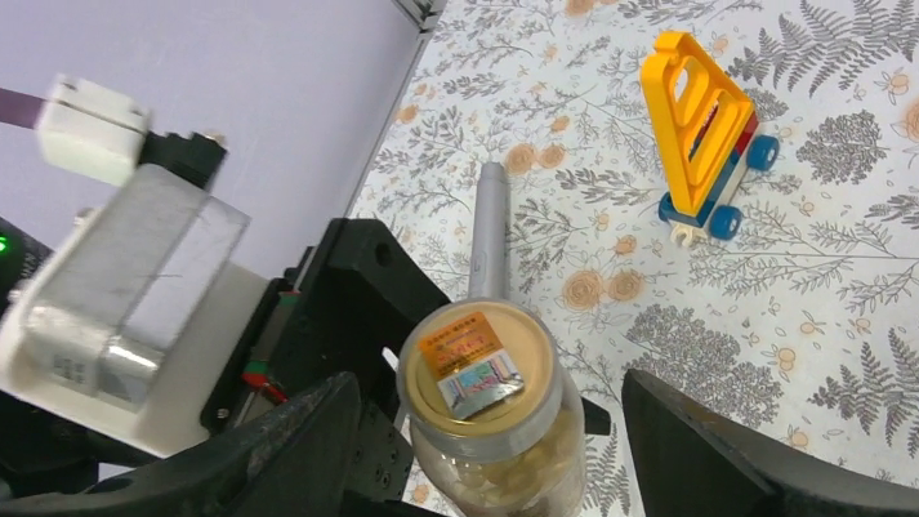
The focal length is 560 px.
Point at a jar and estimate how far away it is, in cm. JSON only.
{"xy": [500, 450], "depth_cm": 13.2}
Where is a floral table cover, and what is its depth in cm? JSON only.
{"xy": [838, 325], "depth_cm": 38.7}
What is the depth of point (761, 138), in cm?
44.2
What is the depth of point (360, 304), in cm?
18.1
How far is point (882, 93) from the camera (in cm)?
42.0
